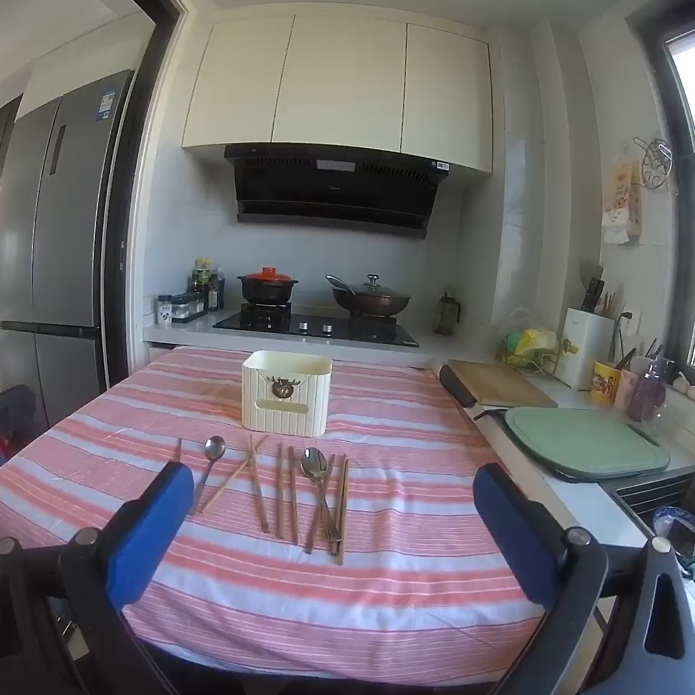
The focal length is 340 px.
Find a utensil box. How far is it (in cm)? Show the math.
Position in the image: (284, 386)
Edge pixels: (242, 389), (328, 397)
Span in pixels = √((328 - 242)² + (397 - 389)²) = 86 px
Real span ≈ 15.6 cm
Distance from the camera = focal length · real span / span in pixels = 340 · 15.6 / 86 = 61.7 cm
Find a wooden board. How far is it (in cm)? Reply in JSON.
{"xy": [495, 383], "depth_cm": 78.9}
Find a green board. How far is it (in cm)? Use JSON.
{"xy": [590, 445], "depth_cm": 48.7}
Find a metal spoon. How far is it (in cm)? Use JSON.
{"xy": [314, 465], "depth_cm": 51.1}
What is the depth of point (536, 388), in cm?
77.5
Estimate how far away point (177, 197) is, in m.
1.165
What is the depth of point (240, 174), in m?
1.268
